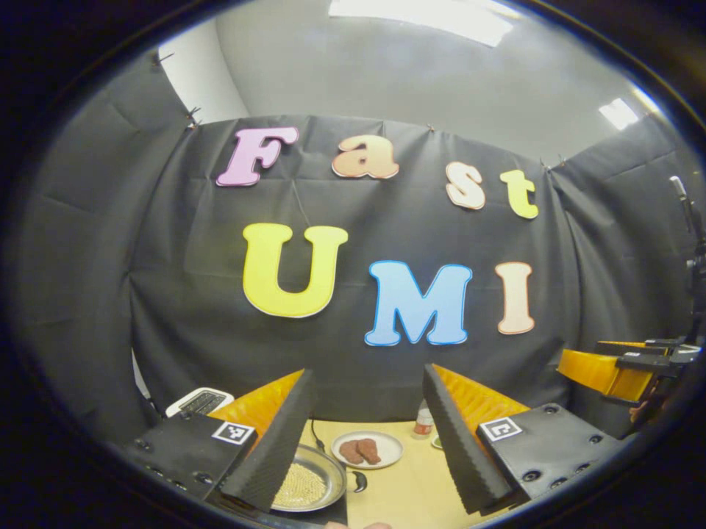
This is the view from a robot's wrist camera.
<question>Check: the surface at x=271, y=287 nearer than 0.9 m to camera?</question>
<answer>Yes</answer>
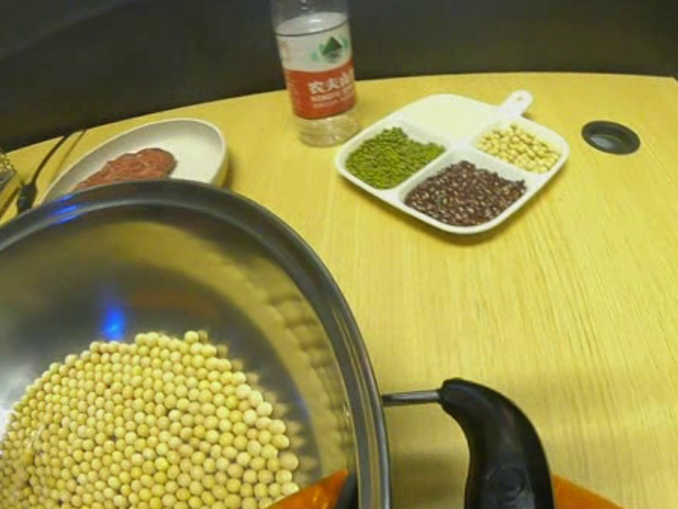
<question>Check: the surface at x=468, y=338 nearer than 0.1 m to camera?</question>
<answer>No</answer>
